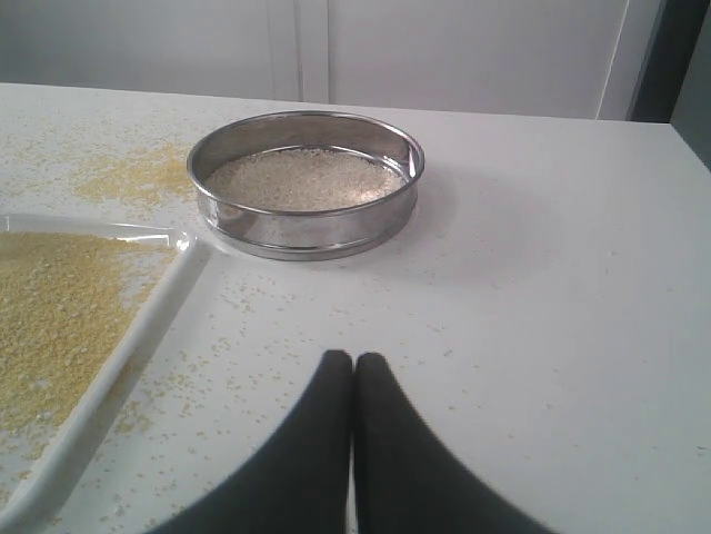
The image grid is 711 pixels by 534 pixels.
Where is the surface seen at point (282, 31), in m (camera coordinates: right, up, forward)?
(-0.138, 0.417, 1.074)

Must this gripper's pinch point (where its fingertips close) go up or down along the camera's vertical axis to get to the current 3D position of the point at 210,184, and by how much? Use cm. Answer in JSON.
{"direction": "up", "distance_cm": 9.0}

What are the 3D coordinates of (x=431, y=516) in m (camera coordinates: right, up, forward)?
(0.009, -0.030, 0.061)

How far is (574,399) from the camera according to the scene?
33.2 centimetres

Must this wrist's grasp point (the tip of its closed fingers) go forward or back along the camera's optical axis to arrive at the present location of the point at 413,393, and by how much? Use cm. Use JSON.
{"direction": "forward", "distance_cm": 21.4}

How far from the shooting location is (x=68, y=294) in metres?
0.397

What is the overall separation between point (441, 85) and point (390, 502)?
108.6 cm

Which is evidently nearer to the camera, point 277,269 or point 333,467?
point 333,467

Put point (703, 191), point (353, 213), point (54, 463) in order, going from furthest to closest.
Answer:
point (703, 191)
point (353, 213)
point (54, 463)

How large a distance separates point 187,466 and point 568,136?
543mm

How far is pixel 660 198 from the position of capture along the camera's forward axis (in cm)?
52.4

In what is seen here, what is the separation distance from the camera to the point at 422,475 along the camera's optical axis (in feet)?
0.234

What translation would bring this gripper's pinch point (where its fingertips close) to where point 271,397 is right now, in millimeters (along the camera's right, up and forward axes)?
(-49, -59, 210)

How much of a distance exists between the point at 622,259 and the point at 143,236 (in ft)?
1.287

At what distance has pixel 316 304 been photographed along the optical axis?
0.398 metres

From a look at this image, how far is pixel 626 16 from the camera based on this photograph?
94.3 cm

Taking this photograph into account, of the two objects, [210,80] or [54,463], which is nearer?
[54,463]

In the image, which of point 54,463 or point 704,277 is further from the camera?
point 704,277

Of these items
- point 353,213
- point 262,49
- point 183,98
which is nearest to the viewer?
point 353,213

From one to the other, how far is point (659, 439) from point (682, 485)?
27 mm

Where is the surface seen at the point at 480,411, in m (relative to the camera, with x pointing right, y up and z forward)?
(0.075, -0.098, 0.325)

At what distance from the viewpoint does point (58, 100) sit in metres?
0.753

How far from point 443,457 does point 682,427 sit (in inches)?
12.08

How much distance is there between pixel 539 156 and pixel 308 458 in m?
0.576

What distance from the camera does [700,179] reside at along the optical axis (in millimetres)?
554

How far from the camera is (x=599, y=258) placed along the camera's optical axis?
444mm

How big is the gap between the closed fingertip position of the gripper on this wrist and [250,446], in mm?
208
